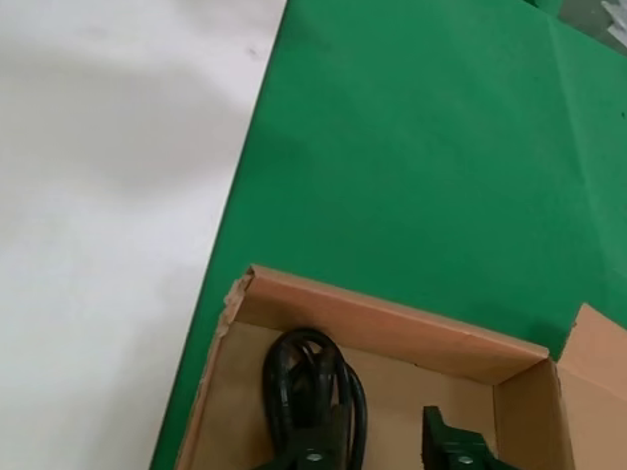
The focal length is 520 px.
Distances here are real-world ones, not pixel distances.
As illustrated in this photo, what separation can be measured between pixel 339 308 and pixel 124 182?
14.0 cm

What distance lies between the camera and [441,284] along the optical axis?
0.344m

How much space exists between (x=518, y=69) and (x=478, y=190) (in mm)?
194

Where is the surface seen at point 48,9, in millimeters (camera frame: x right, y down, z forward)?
(-167, -142, 339)

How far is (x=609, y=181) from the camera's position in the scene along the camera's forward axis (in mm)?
478

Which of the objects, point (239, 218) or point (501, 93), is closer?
point (239, 218)

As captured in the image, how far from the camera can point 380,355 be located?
299 millimetres

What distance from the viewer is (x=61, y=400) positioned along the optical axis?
23.3cm

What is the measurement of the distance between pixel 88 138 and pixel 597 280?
0.379m

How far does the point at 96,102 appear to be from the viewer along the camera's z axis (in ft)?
1.042

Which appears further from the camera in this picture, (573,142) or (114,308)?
(573,142)

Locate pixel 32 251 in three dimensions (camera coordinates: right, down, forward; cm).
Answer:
(-13.4, 0.8, 26.0)

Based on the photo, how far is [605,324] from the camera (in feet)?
1.047

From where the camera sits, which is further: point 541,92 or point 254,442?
point 541,92

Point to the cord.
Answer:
[310, 392]

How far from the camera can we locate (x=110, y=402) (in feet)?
0.785

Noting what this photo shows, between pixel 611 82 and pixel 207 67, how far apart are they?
1.570 ft

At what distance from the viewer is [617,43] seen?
222.5cm
